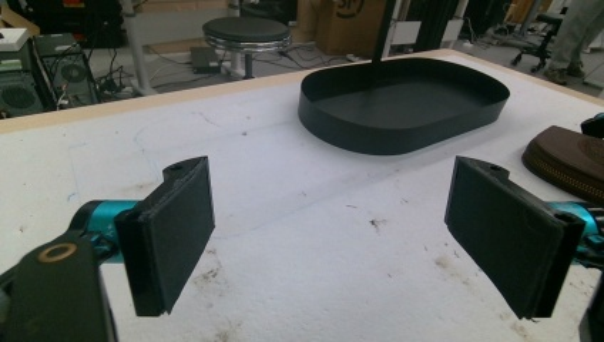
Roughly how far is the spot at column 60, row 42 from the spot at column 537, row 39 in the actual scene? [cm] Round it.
418 cm
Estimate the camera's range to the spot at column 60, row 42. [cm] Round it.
130 cm
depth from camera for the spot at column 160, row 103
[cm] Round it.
34 cm
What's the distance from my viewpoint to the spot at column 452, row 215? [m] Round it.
0.10 m
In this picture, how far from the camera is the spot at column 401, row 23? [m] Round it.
2.14 m
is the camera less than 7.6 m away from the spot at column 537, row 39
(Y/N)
Y
